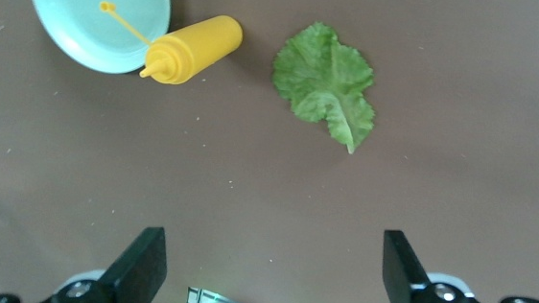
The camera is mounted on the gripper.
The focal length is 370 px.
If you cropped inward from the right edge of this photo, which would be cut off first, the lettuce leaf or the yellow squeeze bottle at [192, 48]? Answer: The lettuce leaf
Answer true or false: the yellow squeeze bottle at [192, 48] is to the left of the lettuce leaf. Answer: True
